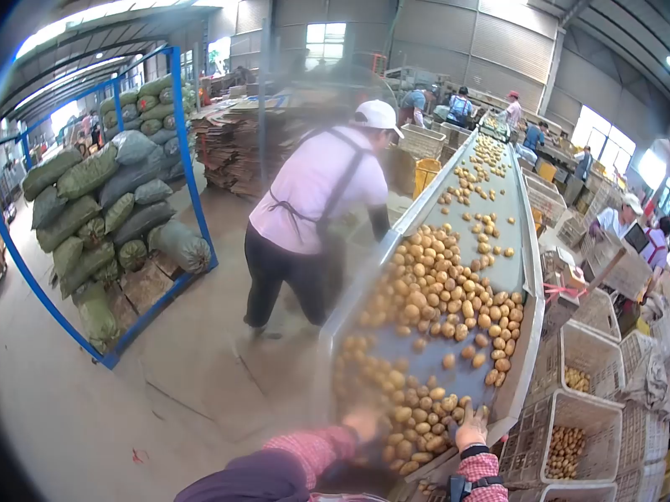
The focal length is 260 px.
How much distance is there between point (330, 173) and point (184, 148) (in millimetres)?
1084

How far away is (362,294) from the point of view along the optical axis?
2.548 ft

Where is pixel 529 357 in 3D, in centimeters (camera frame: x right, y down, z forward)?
(55.2, 30.6, 53.5)

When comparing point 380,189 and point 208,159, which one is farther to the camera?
point 208,159

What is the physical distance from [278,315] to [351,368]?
115.8 centimetres

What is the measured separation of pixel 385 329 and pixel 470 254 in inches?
18.40

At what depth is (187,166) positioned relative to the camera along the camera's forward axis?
4.658ft

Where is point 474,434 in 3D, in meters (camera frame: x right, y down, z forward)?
(0.311, 0.423, 0.415)

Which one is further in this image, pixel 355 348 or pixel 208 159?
pixel 208 159

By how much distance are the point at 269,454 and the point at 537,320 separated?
2.587 feet

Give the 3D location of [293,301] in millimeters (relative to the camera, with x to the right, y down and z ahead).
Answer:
(-302, 366, 1837)

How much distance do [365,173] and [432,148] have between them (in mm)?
2268

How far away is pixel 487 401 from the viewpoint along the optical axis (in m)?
0.57

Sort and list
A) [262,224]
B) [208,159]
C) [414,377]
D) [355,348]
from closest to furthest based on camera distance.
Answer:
1. [414,377]
2. [355,348]
3. [262,224]
4. [208,159]

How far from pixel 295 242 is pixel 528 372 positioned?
90.6cm

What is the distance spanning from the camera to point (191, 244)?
1.69m

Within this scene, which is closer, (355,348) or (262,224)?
(355,348)

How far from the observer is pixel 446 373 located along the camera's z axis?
25.40 inches

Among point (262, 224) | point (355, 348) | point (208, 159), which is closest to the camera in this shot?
point (355, 348)

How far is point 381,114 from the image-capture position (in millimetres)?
976

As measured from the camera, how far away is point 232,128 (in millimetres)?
2096

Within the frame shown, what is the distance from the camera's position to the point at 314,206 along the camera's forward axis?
96.8 centimetres

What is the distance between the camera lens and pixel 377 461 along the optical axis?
0.50 metres
